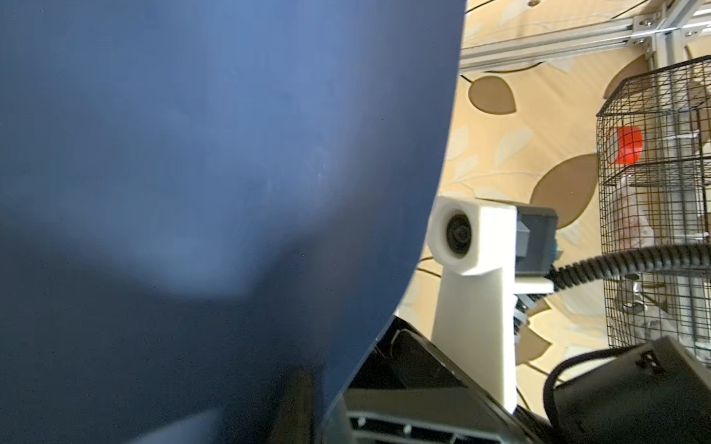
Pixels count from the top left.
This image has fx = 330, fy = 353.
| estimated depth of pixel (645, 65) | 60.3 centimetres. |
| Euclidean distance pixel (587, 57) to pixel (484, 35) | 18.1 centimetres. |
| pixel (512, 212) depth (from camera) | 15.2 centimetres. |
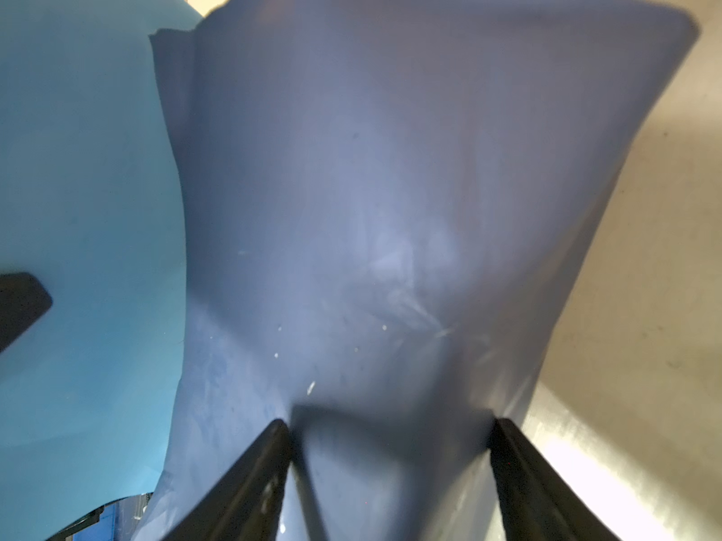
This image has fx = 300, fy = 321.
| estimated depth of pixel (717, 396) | 7.3 centimetres. |
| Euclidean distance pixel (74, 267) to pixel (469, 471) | 17.4 centimetres. |
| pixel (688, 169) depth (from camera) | 7.7 centimetres. |
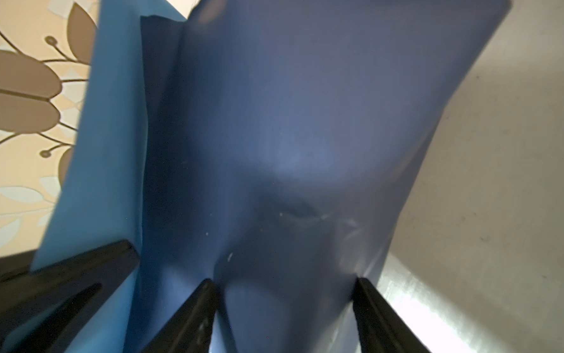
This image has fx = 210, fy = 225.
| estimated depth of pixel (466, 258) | 9.2 centimetres. |
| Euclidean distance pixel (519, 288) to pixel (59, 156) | 76.8 centimetres. |
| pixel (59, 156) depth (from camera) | 51.8 centimetres. |
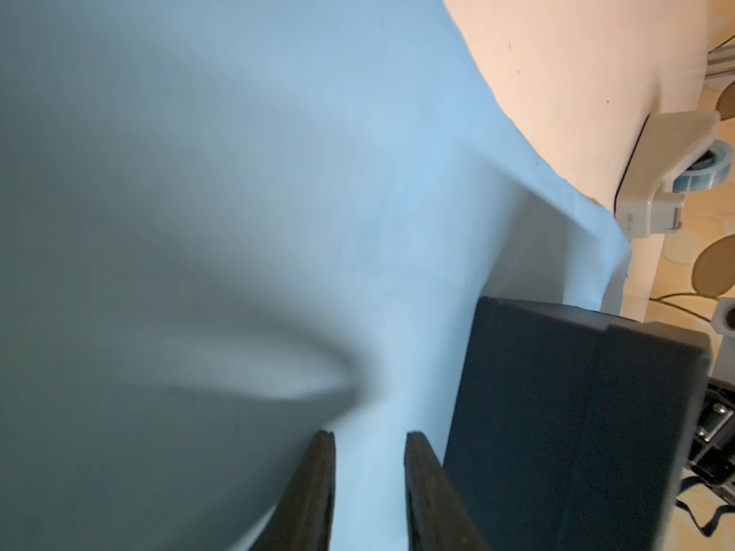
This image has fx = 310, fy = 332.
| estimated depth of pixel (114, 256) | 5.7 centimetres. |
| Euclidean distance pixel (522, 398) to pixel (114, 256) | 13.8 centimetres. |
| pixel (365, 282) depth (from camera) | 9.3 centimetres. |
